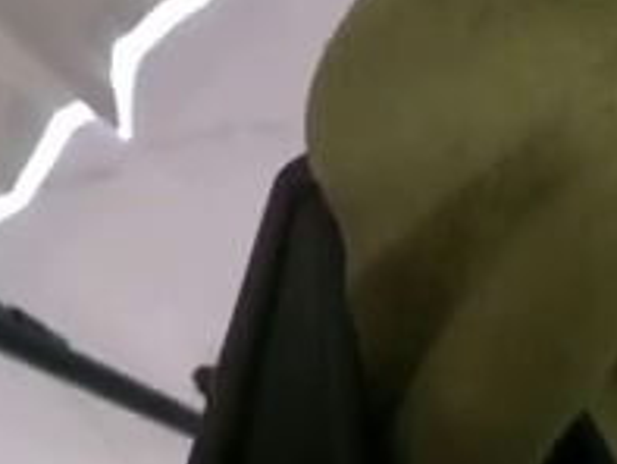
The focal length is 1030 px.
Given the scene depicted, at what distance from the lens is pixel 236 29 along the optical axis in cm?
144.6

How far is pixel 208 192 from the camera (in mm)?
1350

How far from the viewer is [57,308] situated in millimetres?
1372

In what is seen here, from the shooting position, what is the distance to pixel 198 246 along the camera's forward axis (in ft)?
4.33

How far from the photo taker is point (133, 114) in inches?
57.36

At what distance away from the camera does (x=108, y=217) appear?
4.595 feet

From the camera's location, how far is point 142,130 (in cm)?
144.0
